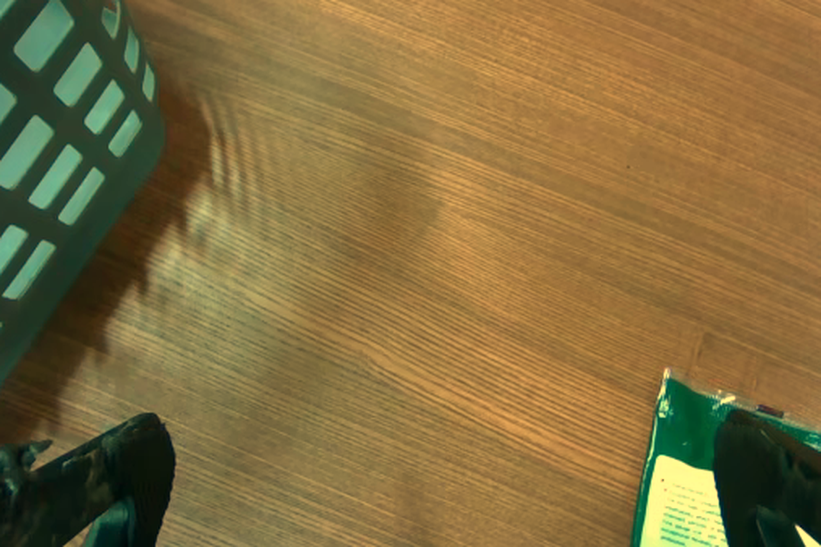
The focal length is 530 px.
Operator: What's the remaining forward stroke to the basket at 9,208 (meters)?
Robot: The along-axis distance from the fingertips to the basket at 9,208 works out to 0.105 metres.
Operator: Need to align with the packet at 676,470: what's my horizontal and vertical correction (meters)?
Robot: The alignment correction needed for the packet at 676,470 in the end effector's frame is 0.117 metres to the right and 0.140 metres down.
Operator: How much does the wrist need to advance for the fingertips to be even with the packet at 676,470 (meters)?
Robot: The axial distance from the jaws to the packet at 676,470 is 0.119 metres.
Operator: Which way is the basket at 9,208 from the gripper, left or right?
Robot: With respect to the fingers, the basket at 9,208 is located on the left.
